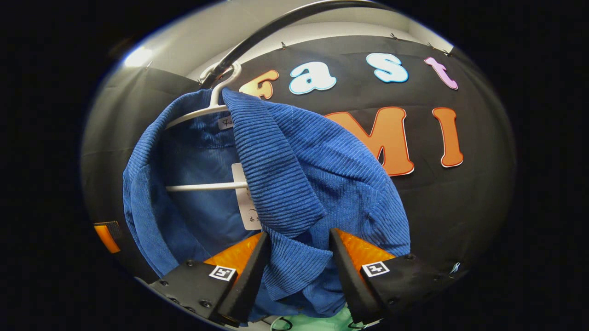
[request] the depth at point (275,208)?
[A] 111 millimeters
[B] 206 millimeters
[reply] [A] 111 millimeters
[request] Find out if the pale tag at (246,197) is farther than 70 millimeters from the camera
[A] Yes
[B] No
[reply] [A] Yes
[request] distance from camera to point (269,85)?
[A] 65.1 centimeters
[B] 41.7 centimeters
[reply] [A] 65.1 centimeters
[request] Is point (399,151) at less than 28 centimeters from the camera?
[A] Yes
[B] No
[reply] [B] No
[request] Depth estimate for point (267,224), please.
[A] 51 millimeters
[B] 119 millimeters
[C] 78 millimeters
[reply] [B] 119 millimeters
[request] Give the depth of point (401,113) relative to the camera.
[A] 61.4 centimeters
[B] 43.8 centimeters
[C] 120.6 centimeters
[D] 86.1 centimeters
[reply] [B] 43.8 centimeters
